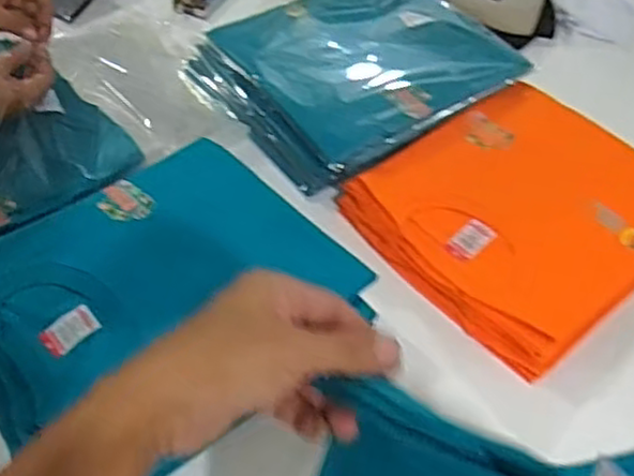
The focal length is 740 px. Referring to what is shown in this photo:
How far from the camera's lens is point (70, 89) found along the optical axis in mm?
938

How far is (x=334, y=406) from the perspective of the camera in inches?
15.23

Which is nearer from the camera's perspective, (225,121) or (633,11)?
(225,121)

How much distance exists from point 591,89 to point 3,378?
87.6 cm

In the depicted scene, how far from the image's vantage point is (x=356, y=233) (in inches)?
34.24

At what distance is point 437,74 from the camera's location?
931 millimetres

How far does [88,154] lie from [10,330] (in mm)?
247

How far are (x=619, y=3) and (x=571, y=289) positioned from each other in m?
0.561

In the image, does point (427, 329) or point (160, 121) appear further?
point (160, 121)

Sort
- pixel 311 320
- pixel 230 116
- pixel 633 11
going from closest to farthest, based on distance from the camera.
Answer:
pixel 311 320 < pixel 230 116 < pixel 633 11

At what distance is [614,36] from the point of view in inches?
44.23

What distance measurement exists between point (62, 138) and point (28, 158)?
0.050 meters

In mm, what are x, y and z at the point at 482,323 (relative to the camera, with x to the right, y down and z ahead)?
(169, 87, 786)

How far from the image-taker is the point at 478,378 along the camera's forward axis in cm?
77.6

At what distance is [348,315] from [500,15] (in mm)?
816

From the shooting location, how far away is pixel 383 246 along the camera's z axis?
846mm

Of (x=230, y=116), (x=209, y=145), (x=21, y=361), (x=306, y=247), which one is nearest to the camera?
(x=21, y=361)

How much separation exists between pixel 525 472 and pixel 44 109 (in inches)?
29.33

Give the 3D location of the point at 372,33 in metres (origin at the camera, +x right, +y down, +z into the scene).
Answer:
(0.072, -0.271, 0.984)

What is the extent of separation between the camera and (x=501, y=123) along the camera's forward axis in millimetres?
960

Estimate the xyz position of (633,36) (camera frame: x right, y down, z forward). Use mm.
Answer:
(459, -294, 1117)

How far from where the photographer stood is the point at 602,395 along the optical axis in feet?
2.526

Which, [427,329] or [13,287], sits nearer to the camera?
[13,287]
